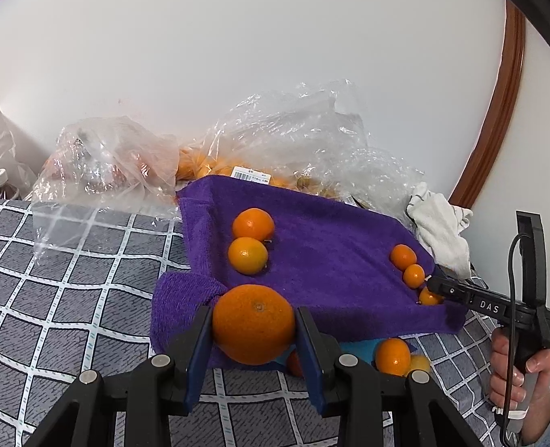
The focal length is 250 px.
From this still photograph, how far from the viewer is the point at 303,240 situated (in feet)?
1.007

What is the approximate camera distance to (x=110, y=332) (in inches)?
4.93

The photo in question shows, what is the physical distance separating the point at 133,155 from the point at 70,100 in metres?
0.242

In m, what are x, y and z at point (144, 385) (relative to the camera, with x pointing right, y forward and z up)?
(-0.038, 0.054, -0.047)

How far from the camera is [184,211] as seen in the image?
0.781 feet

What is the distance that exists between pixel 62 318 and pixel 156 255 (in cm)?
10.0

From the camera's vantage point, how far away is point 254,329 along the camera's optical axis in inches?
3.79

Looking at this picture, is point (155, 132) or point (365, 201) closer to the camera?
point (155, 132)

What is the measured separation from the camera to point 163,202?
24.5cm

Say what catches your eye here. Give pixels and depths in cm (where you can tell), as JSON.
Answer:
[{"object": "purple towel", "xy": [331, 253], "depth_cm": 30.3}, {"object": "bottle", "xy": [1, 186]}, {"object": "grid-patterned cover", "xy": [56, 313], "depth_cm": 11.6}]

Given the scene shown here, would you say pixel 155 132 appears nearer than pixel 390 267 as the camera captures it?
No

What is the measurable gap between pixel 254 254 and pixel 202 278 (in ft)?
0.221

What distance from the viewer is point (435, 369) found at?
18.5cm

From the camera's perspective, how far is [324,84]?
402 mm

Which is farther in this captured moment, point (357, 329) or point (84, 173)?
point (84, 173)

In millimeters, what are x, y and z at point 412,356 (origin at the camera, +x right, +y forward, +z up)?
(126, 174, -113)

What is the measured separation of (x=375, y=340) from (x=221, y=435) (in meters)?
0.160

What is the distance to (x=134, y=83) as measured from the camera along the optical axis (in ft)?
1.057
